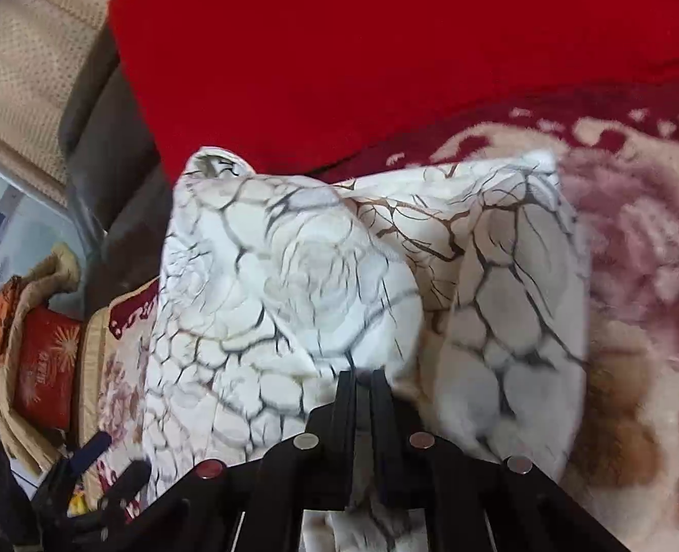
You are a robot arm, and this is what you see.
Work out how far the spot at 306,32 is from the garment seen at 302,284. Tell me briefly.
It comes to 29.3 centimeters.
nearer the camera? the spot at 535,324 or the spot at 311,244
Tell me briefly.
The spot at 535,324 is nearer.
Where along the depth axis is the spot at 230,472, counting from the camera? Tell me briefly.
That's 6.6 centimeters.
